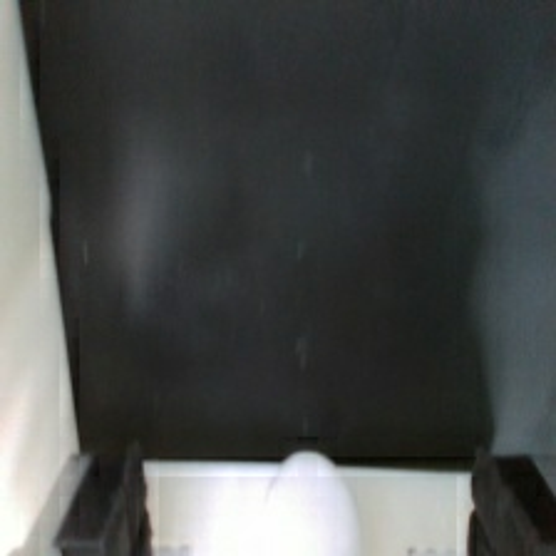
lens-to-spot at (487,356) distance: 0.105 metres
estimated depth of the spot at (467,428): 0.111 metres
the spot at (465,358) depth estimate: 0.105 metres
depth reading for the spot at (534,353): 0.105 metres
